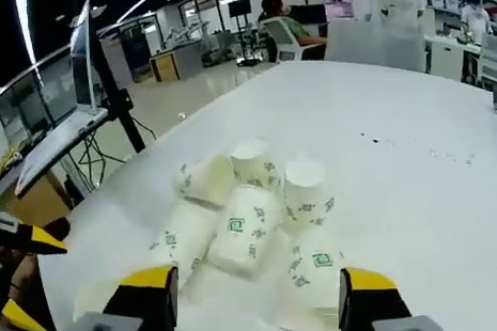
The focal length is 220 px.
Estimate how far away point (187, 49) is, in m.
4.159
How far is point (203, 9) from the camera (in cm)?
480.6
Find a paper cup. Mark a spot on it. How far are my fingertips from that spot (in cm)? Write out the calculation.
Where the fingertips would meet: at (275, 251), depth ≈ 12.8 cm
Paper cup: at (251, 215), depth ≈ 22.6 cm
Forward = object depth - fingertip depth = 22.6 - 12.8 = 9.8 cm
Right of the fingertips ≈ -1.7 cm
Down from the fingertips ≈ 0.1 cm
Distance = sqrt(forward^2 + right^2 + down^2) = sqrt(9.8^2 + (-1.7)^2 + 0.1^2) = 9.9 cm
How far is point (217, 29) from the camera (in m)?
4.984
